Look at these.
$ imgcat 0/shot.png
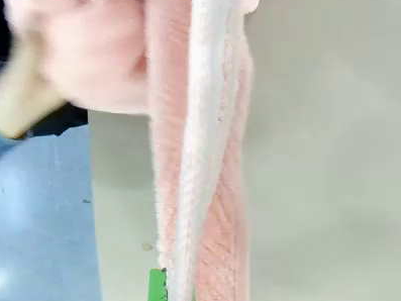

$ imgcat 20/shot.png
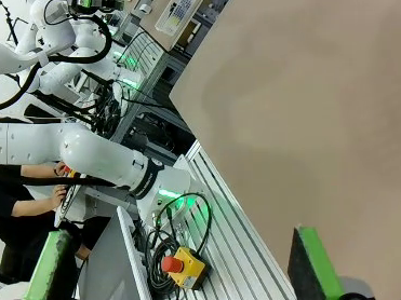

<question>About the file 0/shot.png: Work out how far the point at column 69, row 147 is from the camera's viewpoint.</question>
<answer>approximately 170.2 cm</answer>
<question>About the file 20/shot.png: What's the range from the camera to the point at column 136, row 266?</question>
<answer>approximately 112.7 cm</answer>
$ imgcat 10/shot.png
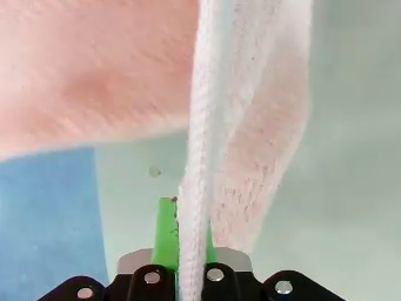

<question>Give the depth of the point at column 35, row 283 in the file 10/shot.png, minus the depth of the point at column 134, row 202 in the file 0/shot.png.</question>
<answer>191.0 cm</answer>
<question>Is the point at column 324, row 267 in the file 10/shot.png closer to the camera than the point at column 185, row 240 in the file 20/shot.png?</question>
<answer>yes</answer>
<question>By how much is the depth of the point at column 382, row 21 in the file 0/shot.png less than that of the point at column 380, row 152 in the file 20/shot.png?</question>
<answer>8.7 cm</answer>
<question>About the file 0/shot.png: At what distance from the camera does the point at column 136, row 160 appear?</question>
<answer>approximately 54.9 cm</answer>
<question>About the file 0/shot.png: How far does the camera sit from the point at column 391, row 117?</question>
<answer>approximately 41.6 cm</answer>
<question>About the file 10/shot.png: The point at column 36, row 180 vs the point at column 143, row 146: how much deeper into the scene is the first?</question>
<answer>approximately 146.9 cm</answer>
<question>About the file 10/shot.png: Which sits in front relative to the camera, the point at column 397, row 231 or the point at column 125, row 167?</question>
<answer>the point at column 397, row 231</answer>
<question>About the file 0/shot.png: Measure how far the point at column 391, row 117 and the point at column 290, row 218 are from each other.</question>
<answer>approximately 19.3 cm</answer>
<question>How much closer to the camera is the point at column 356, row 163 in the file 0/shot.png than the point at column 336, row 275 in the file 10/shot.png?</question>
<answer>11.9 cm</answer>
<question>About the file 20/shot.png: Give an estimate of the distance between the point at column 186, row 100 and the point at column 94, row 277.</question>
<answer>approximately 76.0 cm</answer>
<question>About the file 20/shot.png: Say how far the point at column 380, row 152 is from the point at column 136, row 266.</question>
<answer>approximately 84.7 cm</answer>
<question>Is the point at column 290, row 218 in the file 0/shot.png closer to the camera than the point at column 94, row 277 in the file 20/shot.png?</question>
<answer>yes</answer>
